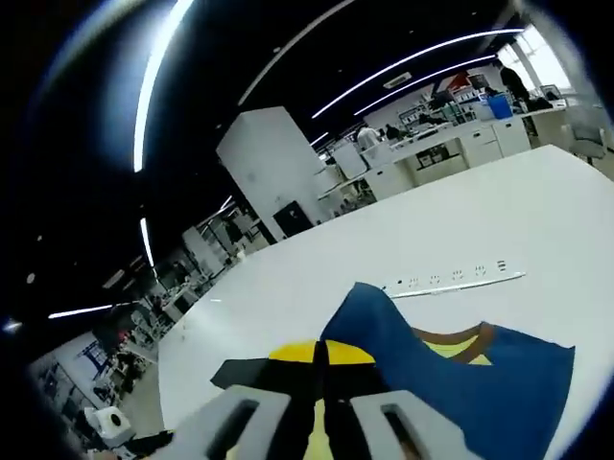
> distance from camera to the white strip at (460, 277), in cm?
27.1 centimetres.
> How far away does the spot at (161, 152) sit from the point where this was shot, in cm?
223.7 centimetres.
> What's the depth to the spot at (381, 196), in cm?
213.7 centimetres.
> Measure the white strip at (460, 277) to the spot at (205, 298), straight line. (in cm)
152.2 centimetres.
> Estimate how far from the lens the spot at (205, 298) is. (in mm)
1310 millimetres.
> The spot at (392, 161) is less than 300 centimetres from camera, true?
Yes.
